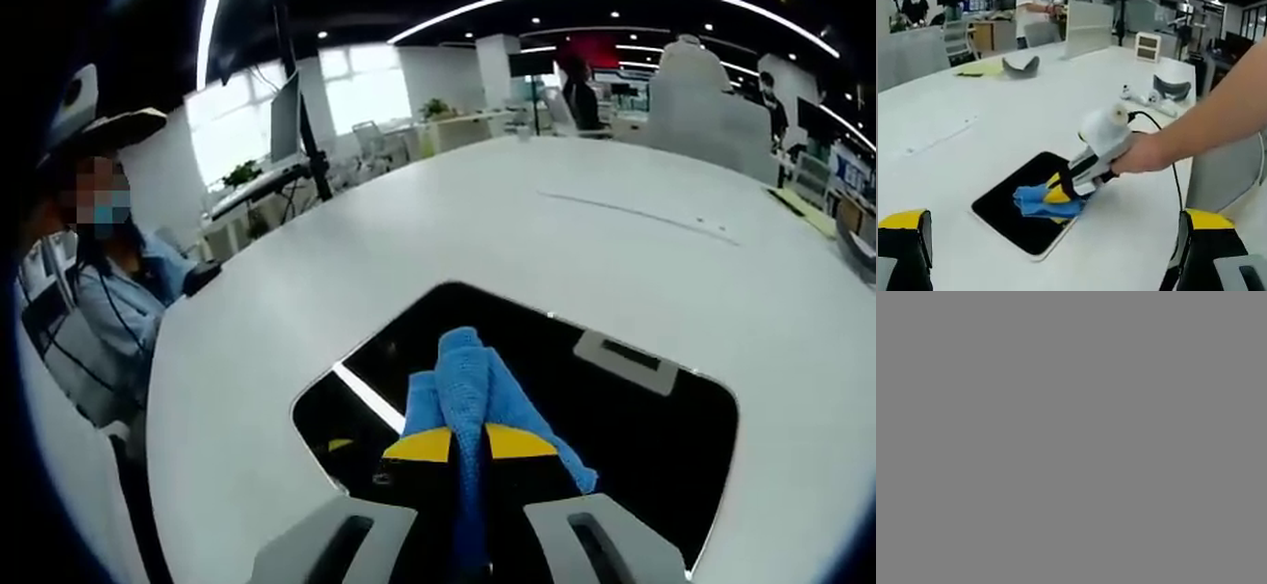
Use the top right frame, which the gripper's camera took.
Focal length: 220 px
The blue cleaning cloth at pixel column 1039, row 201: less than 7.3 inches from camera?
Nope.
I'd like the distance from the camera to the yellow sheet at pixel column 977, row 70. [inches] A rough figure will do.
39
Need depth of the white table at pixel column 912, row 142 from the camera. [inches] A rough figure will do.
19
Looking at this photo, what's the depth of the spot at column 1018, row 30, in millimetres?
1569
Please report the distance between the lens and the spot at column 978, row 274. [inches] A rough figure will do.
10
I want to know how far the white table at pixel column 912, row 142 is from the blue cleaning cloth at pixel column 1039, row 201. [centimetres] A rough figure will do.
40
